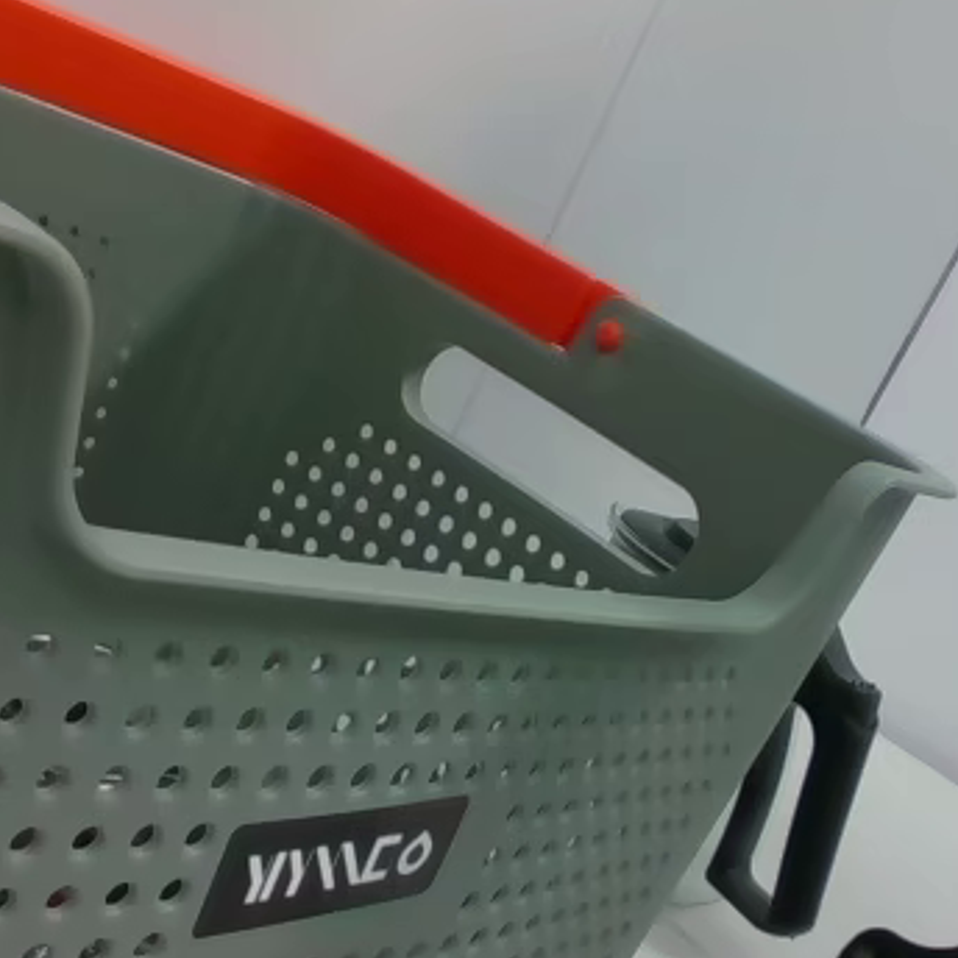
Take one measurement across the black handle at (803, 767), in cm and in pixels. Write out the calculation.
True span ≈ 10.0 cm
Edges: (753, 921), (845, 644)
Span in pixels = sqrt((845 - 753)^2 + (921 - 644)^2) = 292 px
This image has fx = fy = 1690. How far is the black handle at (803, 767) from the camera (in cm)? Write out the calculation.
Depth = focal length * true span / span in pixels = 1690 * 10.0 / 292 = 57.9 cm
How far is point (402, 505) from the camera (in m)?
0.513
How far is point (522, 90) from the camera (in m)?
0.612
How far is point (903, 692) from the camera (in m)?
0.987
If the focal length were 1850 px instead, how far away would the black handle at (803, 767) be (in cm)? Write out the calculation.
Depth = focal length * true span / span in pixels = 1850 * 10.0 / 292 = 63.4 cm
